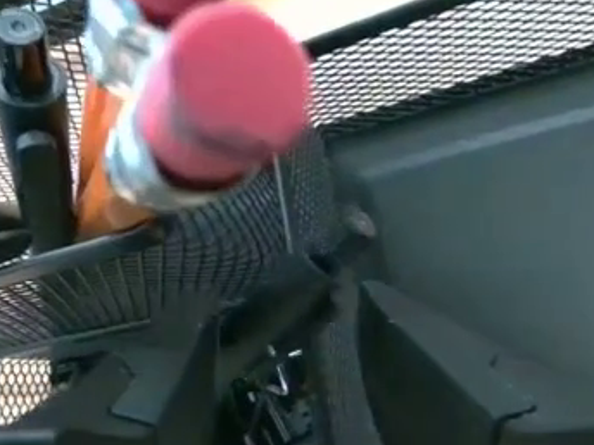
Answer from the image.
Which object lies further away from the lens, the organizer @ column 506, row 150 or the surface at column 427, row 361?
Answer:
That's the organizer @ column 506, row 150.
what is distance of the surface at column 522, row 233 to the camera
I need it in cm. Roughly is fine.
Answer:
Estimated at 14 cm.
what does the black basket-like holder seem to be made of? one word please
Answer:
mesh
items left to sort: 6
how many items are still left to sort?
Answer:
6 items left
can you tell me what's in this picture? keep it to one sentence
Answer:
a close-up of a black mesh desk organizer holding some pens or markers, with dark gripper fingers reaching in at the bottom.
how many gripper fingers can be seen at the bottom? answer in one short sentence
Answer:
there are two gripper fingers.
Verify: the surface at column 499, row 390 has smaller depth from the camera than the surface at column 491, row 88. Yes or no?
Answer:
yes
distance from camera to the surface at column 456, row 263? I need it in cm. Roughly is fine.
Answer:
Approximately 15 cm.
